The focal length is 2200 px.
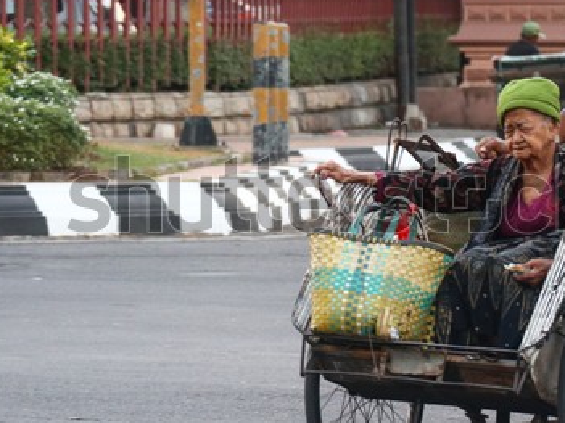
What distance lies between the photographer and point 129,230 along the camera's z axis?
14857mm

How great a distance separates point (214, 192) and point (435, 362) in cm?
929

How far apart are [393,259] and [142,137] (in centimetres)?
1539

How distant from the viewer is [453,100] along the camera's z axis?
2643 cm

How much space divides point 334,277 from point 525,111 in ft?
3.02

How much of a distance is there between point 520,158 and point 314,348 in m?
0.93

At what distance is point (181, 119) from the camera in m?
22.2

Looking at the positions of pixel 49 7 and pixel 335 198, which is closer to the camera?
pixel 335 198

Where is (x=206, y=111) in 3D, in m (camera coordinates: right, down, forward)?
(-0.73, -0.97, 21.43)

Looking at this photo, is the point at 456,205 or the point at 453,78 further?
the point at 453,78

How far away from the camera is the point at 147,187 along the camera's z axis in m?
15.5

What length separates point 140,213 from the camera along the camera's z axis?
1497 centimetres

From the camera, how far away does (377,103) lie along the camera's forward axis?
87.4 ft

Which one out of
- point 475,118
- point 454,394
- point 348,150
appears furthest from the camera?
point 475,118

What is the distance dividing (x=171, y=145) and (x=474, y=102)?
7.39 meters

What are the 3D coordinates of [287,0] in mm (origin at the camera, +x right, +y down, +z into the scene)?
(55, -2380, 24864)

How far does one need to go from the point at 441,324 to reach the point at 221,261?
687 centimetres

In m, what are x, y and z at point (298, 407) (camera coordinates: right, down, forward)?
(0.06, 0.76, 8.50)

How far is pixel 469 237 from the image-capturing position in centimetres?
704

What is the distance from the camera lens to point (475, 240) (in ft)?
22.5

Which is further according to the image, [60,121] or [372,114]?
[372,114]

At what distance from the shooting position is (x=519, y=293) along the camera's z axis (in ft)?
21.3

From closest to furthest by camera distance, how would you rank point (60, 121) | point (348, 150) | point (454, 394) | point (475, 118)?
point (454, 394)
point (60, 121)
point (348, 150)
point (475, 118)
